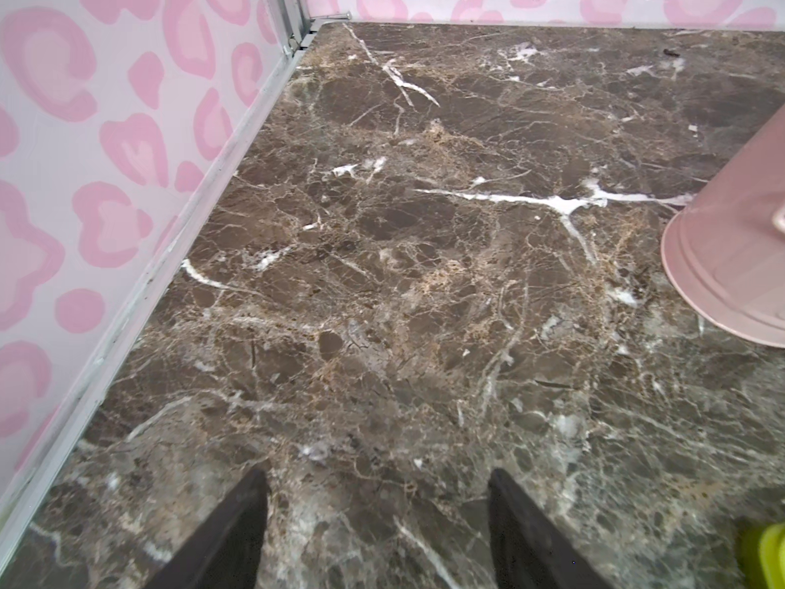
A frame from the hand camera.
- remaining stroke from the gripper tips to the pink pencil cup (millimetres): 74
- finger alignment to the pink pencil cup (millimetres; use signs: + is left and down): [-166, -41]
